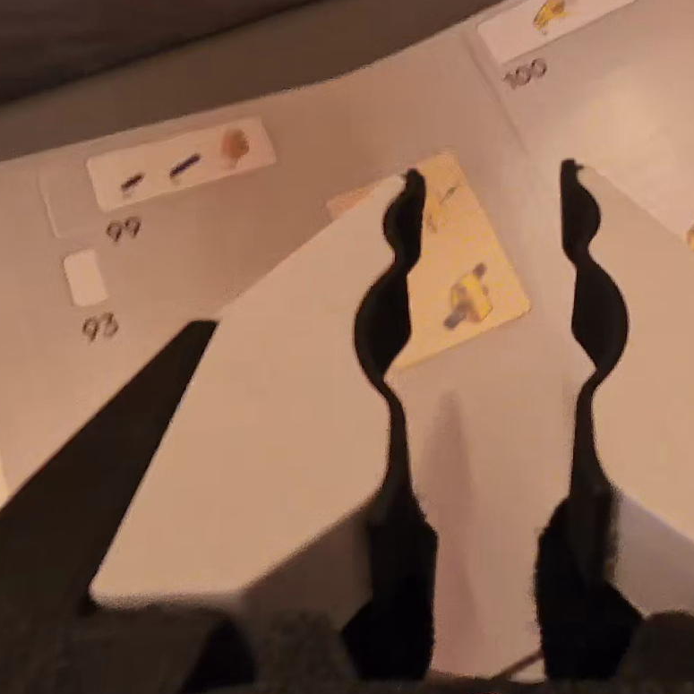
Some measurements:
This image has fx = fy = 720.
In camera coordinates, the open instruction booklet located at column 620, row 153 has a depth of 8.1 inches.
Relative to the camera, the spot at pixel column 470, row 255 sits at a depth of 8.7 inches.
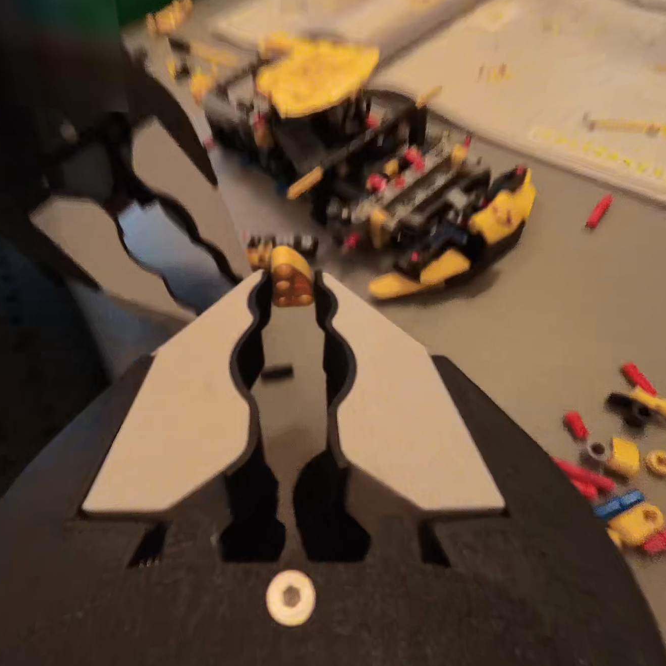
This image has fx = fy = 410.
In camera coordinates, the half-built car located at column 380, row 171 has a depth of 9.3 inches.
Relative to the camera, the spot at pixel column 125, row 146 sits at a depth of 6.9 inches.
